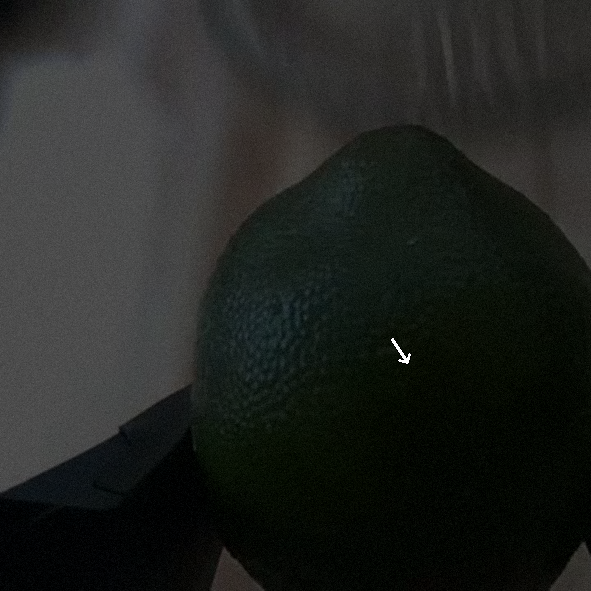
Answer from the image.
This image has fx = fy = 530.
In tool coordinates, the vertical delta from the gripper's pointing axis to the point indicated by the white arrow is 3 cm up.
